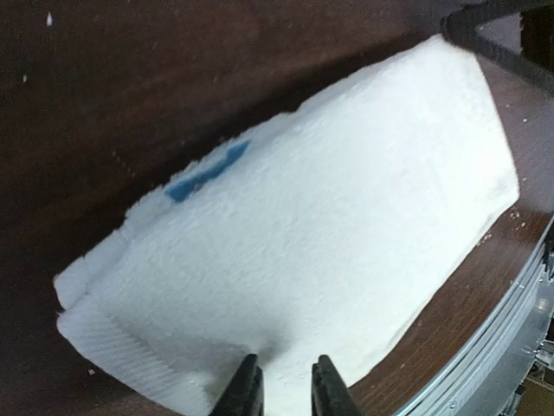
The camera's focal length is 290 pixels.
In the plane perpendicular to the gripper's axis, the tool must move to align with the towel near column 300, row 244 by 0 centimetres to the right and 3 centimetres up.
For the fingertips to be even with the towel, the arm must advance 3 centimetres.
